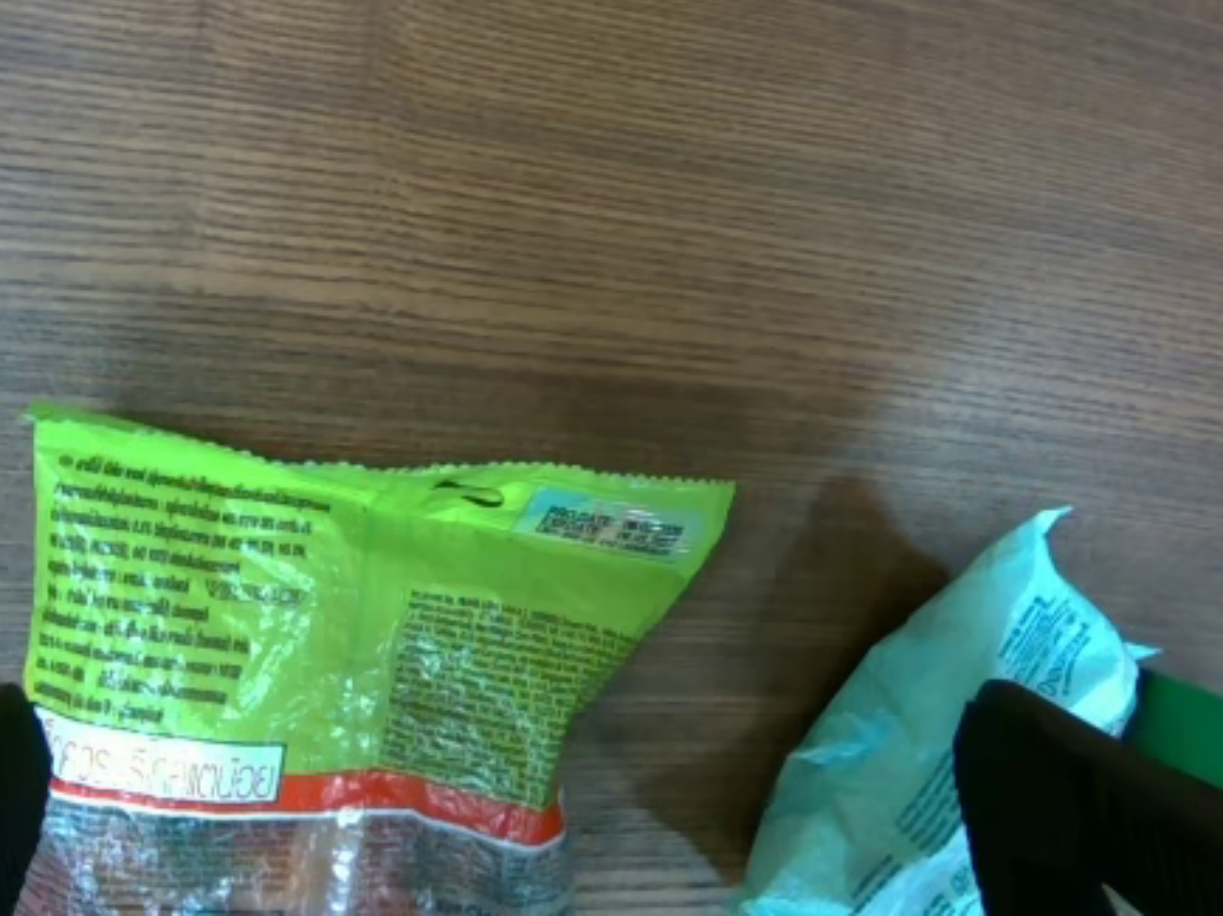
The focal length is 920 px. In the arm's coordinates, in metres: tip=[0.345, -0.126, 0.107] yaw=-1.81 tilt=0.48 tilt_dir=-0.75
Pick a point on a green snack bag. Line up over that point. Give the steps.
Green snack bag: at (331, 635)
Where the gripper would land: (390, 560)
Offset right in the picture ≈ -0.012 m
Offset up in the picture ≈ -0.013 m
Picture right, in the arm's axes = (cos(yaw), sin(yaw)) = (cos(-1.81), sin(-1.81)) = (-0.237, -0.972)
Picture up, in the arm's axes = (-sin(yaw), cos(yaw)) = (0.972, -0.237)
Move = offset right × picture right + offset up × picture up = -0.012 × (-0.237, -0.972) + (-0.013) × (0.972, -0.237) = (-0.010, 0.015) m
Goal = tip + move = (0.345, -0.126) + (-0.010, 0.015) = (0.335, -0.111) m
Length of the move = √((-0.010)² + 0.015²) = 0.018 m
Lined up already (within 0.02 m)? 0.018 < 0.02, so yes
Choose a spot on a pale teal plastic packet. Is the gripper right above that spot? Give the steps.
Pale teal plastic packet: at (858, 844)
Where the gripper would land: (390, 560)
Offset right in the picture ≈ 0.110 m
Offset up in the picture ≈ -0.071 m
Picture right, in the arm's axes = (cos(yaw), sin(yaw)) = (cos(-1.81), sin(-1.81)) = (-0.237, -0.972)
Picture up, in the arm's axes = (-sin(yaw), cos(yaw)) = (0.972, -0.237)
Move = offset right × picture right + offset up × picture up = 0.110 × (-0.237, -0.972) + (-0.071) × (0.972, -0.237) = (-0.095, -0.090) m
Goal = tip + move = (0.345, -0.126) + (-0.095, -0.090) = (0.250, -0.216) m
Length of the move = √((-0.095)² + (-0.090)²) = 0.131 m
Lined up (within 0.02 m)? 0.131 ≥ 0.02, so no
